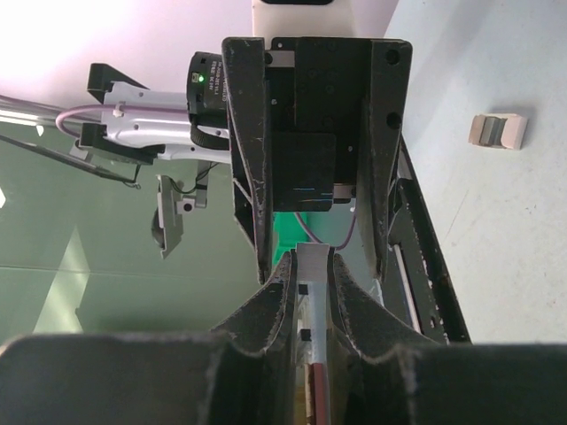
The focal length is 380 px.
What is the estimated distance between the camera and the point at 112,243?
5.479 feet

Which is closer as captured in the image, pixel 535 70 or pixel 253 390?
pixel 253 390

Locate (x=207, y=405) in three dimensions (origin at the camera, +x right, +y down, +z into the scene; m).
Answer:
(-0.006, 0.015, 0.031)

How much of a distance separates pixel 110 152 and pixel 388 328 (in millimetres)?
448

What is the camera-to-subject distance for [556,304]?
0.274m

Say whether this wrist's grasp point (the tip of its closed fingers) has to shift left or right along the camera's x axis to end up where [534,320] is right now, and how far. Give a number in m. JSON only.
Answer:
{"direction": "right", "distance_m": 0.193}

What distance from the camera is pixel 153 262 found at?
174.1cm

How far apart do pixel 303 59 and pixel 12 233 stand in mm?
1787

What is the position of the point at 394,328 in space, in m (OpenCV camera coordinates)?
(0.022, 0.023, 0.074)

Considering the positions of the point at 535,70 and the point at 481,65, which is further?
the point at 481,65

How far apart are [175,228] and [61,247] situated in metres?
0.903

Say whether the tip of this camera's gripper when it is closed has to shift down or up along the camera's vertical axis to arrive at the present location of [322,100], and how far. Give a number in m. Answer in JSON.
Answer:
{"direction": "up", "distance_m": 0.079}

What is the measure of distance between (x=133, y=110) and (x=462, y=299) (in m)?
0.402

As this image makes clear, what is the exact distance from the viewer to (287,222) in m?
1.062

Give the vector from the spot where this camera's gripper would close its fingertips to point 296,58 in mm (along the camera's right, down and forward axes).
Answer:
(-5, -99, 54)

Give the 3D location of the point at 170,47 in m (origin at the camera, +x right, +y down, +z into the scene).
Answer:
(-0.223, -0.330, 0.781)

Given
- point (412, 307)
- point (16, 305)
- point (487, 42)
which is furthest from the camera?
point (16, 305)

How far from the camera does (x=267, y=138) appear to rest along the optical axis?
0.615 feet

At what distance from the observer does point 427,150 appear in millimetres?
489

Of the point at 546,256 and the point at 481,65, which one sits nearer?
the point at 546,256

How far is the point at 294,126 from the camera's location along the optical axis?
219mm

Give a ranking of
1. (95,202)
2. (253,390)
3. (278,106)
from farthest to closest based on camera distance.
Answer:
(95,202) > (278,106) > (253,390)

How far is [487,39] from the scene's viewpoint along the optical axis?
0.390 m

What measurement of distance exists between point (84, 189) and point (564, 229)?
5.157 ft

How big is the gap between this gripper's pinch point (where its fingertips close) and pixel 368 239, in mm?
43

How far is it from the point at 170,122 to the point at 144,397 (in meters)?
0.419

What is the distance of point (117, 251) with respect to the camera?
1.698 meters
